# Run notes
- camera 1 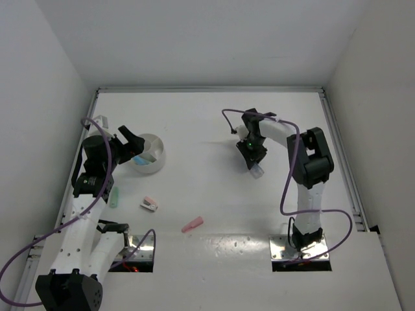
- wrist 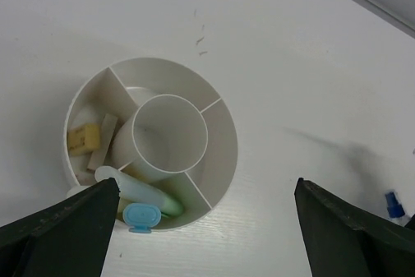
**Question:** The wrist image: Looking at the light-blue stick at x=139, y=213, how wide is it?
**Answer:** approximately 2.4 cm

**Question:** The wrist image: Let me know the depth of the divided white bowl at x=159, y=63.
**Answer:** approximately 28.8 cm

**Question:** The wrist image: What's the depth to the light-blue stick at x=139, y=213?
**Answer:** approximately 20.3 cm

